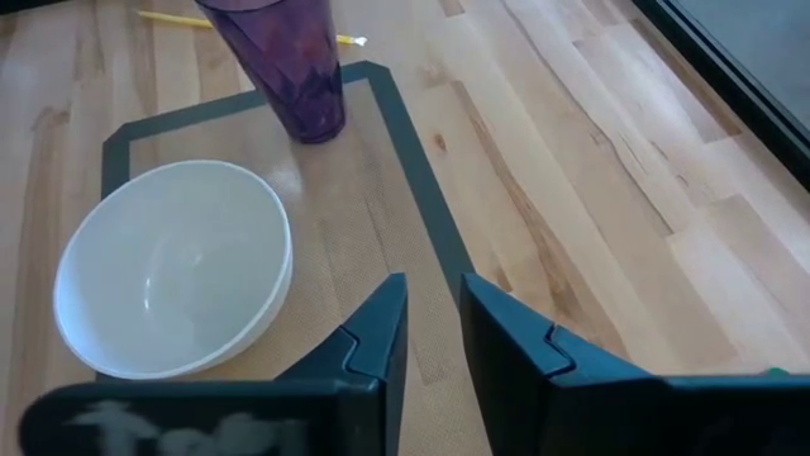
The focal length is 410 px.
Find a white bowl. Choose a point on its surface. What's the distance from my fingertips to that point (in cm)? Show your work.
Where the fingertips would meet: at (442, 295), depth ≈ 10.9 cm
White bowl: at (175, 271), depth ≈ 31.9 cm
Forward = object depth − fingertip depth = 31.9 − 10.9 = 21.0 cm
Right of the fingertips ≈ -18.8 cm
Down from the fingertips ≈ 1.7 cm
Distance = √(forward² + right² + down²) = √(21.0² + (-18.8)² + 1.7²) = 28.2 cm
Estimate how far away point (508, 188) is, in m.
0.360
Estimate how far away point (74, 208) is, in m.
0.370
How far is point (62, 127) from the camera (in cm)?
41.5
